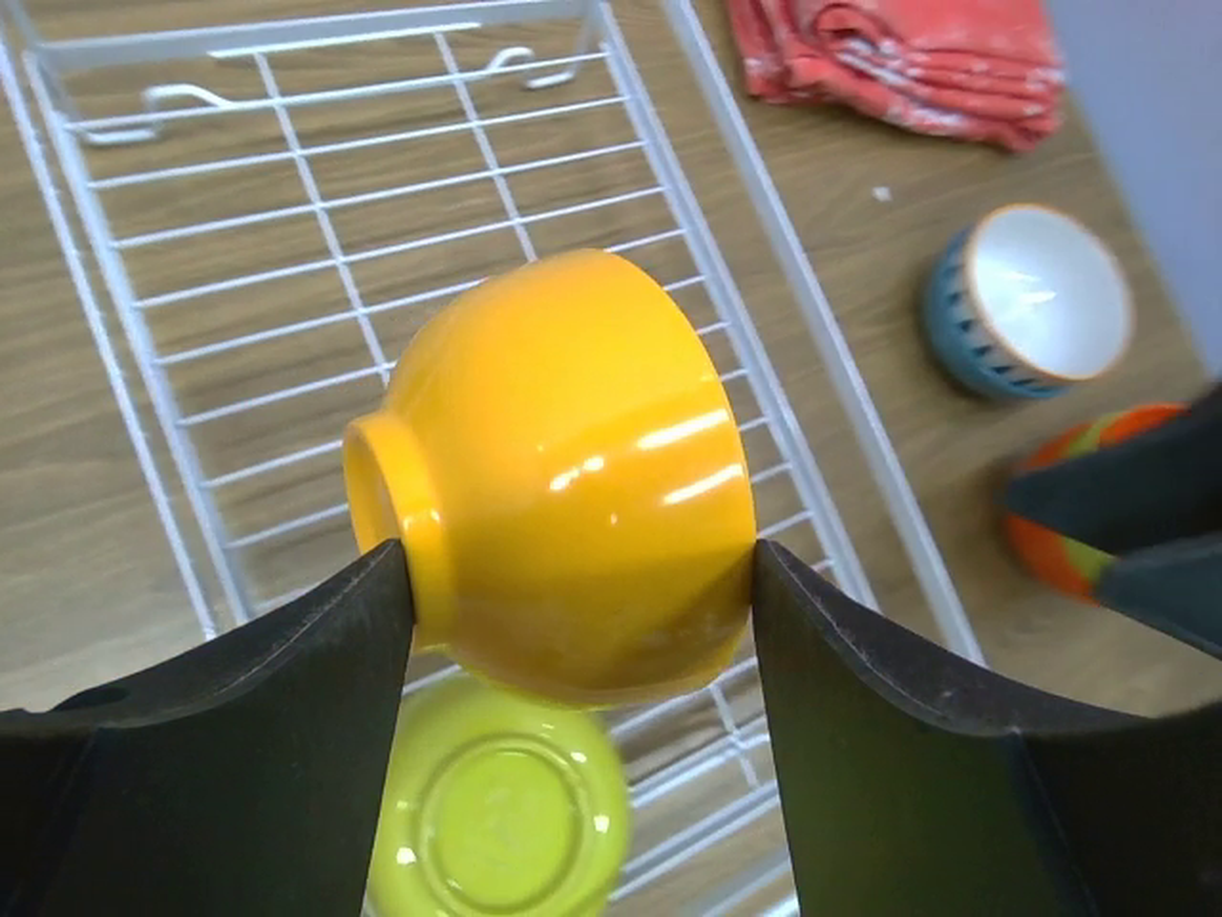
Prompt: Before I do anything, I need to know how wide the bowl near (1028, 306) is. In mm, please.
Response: 123 millimetres

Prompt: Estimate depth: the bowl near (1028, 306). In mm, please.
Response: Looks like 456 millimetres.

